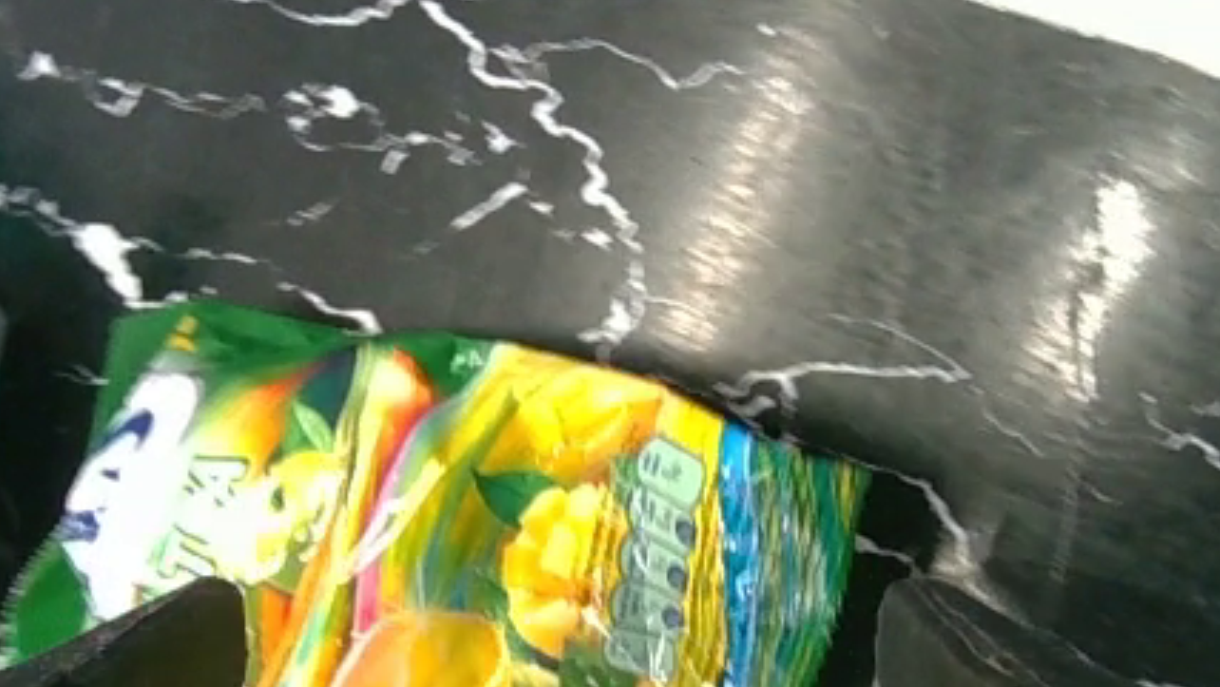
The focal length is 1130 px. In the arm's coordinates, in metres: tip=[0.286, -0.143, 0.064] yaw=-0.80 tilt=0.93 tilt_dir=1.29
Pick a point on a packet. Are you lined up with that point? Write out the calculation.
Packet: at (543, 585)
Where the gripper would land if lowered straight down: (654, 572)
Offset right in the image ~ -0.019 m
Offset up in the image ~ -0.004 m
Image right, in the arm's axes = (cos(yaw), sin(yaw)) = (cos(-0.80), sin(-0.80)) = (0.697, -0.717)
Image up, in the arm's axes = (-sin(yaw), cos(yaw)) = (0.717, 0.697)
Move = offset right * image right + offset up * image up = -0.019 * (0.697, -0.717) + (-0.004) * (0.717, 0.697) = (-0.016, 0.011) m
Goal = tip + move = (0.286, -0.143) + (-0.016, 0.011) = (0.270, -0.132) m
Distance to move = sqrt((-0.016)**2 + 0.011**2) = 0.019 m
Lined up (within 0.02 m)? 0.019 < 0.02, so yes
